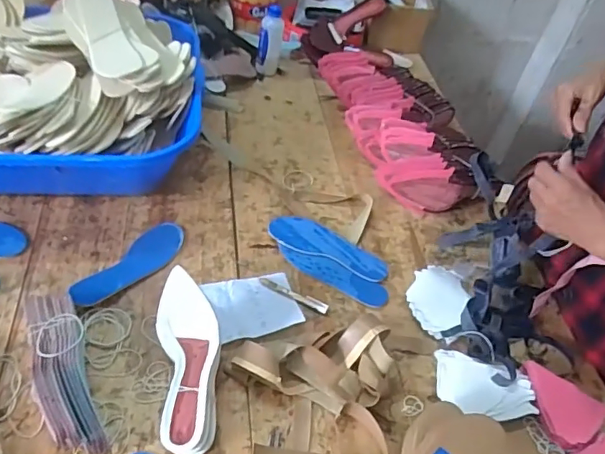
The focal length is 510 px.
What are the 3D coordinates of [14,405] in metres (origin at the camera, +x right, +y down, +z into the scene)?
(-0.411, 0.255, 0.729)

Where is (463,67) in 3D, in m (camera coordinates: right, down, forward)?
(0.618, -0.612, 1.992)

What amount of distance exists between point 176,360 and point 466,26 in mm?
1667

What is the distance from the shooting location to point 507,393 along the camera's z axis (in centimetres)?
80.9

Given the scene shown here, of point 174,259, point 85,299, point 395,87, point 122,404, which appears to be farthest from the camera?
point 395,87

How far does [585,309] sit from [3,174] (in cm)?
107.7

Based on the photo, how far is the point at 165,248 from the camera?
0.948 m

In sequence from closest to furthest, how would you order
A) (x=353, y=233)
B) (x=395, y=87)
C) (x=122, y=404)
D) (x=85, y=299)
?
(x=122, y=404) < (x=85, y=299) < (x=353, y=233) < (x=395, y=87)

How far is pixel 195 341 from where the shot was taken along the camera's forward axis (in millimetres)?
749

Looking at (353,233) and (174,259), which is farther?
(353,233)

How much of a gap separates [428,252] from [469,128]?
4.249 ft

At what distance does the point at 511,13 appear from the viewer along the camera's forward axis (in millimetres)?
1850

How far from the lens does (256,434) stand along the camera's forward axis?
737 millimetres

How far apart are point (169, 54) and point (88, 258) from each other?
0.406 metres

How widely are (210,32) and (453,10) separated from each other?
3.076 feet

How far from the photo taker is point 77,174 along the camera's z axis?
0.893 m

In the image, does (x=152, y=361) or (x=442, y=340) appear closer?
(x=152, y=361)

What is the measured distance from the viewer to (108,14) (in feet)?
3.237

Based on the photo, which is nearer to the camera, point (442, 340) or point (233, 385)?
point (233, 385)

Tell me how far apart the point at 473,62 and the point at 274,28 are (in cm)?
97.2

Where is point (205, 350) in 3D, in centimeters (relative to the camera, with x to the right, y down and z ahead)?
(-14.1, 18.0, 74.1)

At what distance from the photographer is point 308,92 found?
4.603ft

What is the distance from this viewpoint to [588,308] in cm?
85.2
